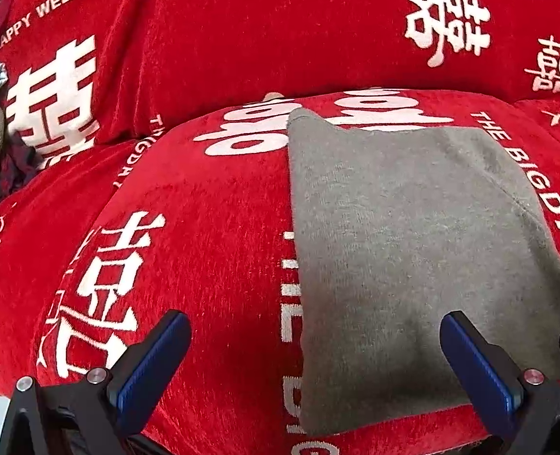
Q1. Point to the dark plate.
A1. I don't see a dark plate.

